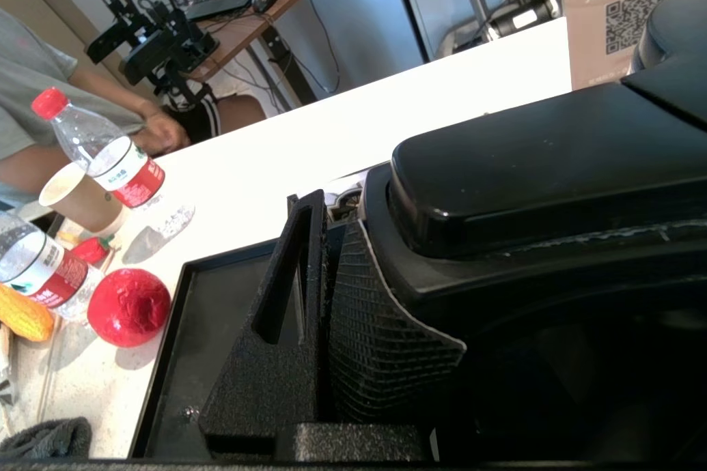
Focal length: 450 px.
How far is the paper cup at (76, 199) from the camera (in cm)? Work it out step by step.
Physical size ~ 11.4 cm
Opposite edges: (51, 178), (114, 232)
Size in pixels = sqrt((114 - 51)**2 + (232 - 178)**2) = 83 px
Depth = focal length * physical size / size in pixels = 450 * 11.4 / 83 = 61.8 cm
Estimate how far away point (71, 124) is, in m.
0.47
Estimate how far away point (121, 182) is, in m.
0.51
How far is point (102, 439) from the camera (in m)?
0.42
